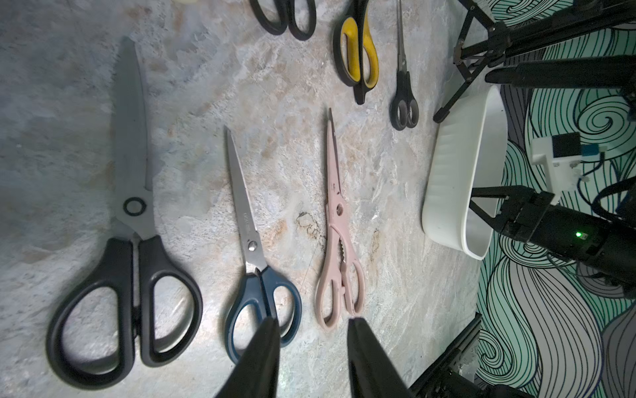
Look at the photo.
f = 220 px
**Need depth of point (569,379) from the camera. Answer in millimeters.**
545

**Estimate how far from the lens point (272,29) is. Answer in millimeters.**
164

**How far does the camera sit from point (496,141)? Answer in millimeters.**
412

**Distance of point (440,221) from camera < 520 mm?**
Yes

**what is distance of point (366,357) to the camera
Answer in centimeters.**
6.9

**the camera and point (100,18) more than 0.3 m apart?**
No

